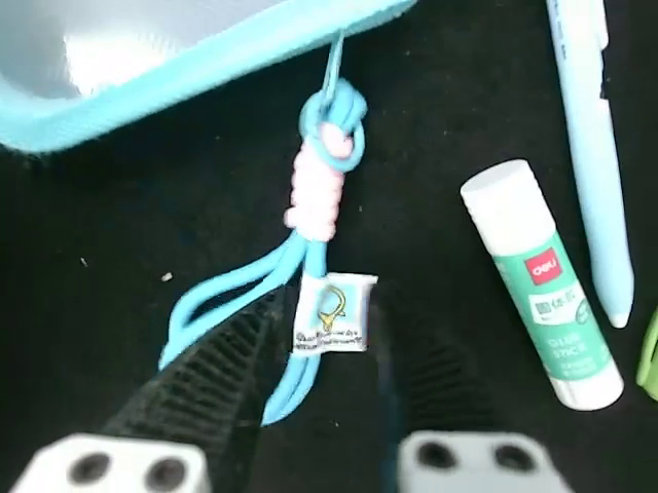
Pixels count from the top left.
The surface at 216,370 or the surface at 111,450, which one's closer? Return JSON. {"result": "surface at 111,450"}
Which one is closer to the lens, the surface at 250,350 or the surface at 626,372, in this image? Return JSON. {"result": "surface at 250,350"}
Depth to the surface at 648,42, please. (Unit: centimetres) Return JSON. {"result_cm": 13.6}
In three-dimensional space, how far apart are the surface at 369,384 and the surface at 463,231 (centimetres)? Return JSON. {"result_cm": 6.4}
Determine the distance from the surface at 626,372 to the surface at 216,370. (Unit: centimetres) Return JSON. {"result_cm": 14.8}
From the camera, how far is the surface at 463,231 (centimetres)? Return JSON. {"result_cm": 15.3}
What depth would a depth sensor at the camera report for the surface at 369,384 (centimetres)? Return JSON. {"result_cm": 16.9}
